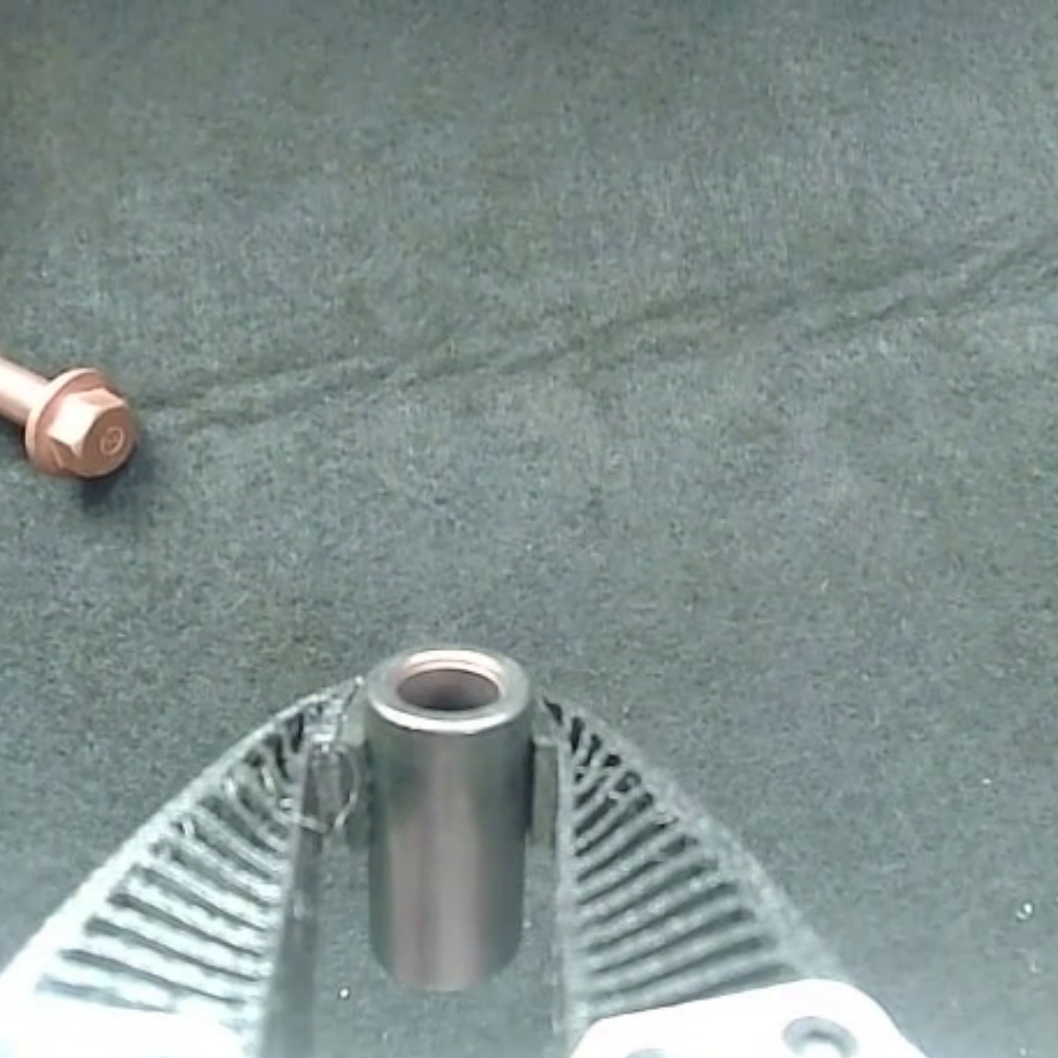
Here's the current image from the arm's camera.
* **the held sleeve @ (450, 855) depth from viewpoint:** 120 millimeters.
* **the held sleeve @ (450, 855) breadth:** 19 millimeters.
